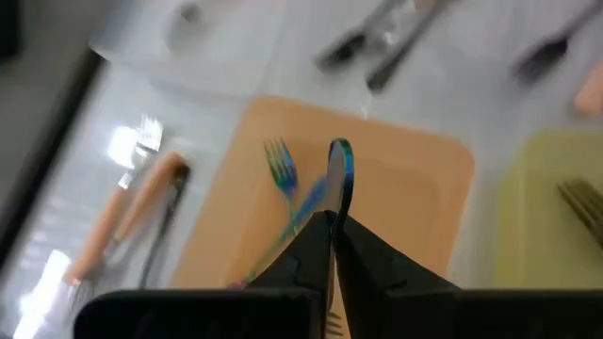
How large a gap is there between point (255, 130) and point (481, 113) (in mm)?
225

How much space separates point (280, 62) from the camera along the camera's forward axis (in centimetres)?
35.0

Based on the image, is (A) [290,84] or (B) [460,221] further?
(A) [290,84]

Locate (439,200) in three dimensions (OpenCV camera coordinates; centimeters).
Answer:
(12.0, 2.5, 27.1)

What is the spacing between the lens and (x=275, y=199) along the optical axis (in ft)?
1.003

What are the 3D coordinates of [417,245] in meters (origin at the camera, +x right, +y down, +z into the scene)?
(0.099, 0.063, 0.265)

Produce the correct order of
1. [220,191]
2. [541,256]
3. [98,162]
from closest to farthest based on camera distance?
[541,256]
[220,191]
[98,162]

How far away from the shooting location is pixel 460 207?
0.869 feet

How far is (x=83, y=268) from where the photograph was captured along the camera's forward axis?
12.64 inches

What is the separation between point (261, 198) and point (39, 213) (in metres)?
0.292

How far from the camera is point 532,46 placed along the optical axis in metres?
0.288

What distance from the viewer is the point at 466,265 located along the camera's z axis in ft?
0.826

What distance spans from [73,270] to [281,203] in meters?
0.236

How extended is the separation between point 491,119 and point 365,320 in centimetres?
27.5

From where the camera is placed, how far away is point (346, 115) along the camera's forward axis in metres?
0.314

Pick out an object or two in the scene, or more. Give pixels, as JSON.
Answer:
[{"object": "teal fork", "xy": [339, 179]}]

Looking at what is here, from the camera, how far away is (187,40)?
1.283ft

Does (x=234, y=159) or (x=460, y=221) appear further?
(x=234, y=159)
